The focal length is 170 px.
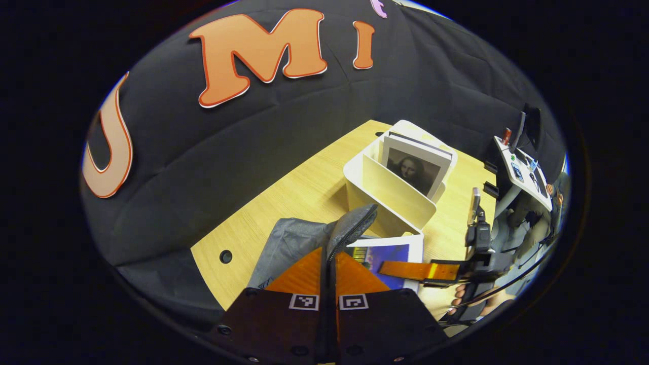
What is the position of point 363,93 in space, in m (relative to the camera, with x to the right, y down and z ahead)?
(0.202, -0.524, 0.672)

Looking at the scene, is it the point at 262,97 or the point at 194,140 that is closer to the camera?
the point at 194,140

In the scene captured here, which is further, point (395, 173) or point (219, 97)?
point (395, 173)

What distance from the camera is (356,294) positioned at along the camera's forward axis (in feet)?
0.227

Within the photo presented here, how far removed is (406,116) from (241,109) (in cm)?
117.0

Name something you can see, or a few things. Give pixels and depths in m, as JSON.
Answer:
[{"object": "grey schoolbag", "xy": [292, 241], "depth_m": 0.413}, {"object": "desk", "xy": [298, 187], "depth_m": 0.597}, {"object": "cream bookshelf", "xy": [390, 190], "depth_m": 0.391}]

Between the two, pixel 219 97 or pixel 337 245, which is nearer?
pixel 337 245

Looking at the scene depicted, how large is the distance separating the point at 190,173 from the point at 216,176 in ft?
0.285

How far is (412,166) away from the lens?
0.352m

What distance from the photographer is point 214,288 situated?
1.106 ft

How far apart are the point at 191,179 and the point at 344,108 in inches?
26.06

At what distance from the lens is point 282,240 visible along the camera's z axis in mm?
416

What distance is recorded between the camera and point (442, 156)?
270 millimetres

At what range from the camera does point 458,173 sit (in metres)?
0.515

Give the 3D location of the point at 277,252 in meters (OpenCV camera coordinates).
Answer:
(-0.126, 0.208, 0.394)

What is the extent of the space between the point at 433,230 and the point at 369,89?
790mm

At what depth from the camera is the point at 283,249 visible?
0.399m

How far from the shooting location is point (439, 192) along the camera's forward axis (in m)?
0.370
